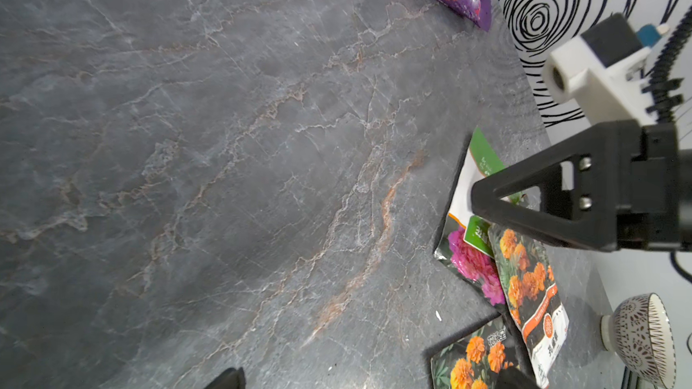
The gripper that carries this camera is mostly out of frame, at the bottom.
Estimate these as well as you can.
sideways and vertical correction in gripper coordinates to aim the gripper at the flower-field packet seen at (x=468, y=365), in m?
right: 0.083 m, down: 0.115 m
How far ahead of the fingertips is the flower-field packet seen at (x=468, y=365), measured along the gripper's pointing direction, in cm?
9.0 cm
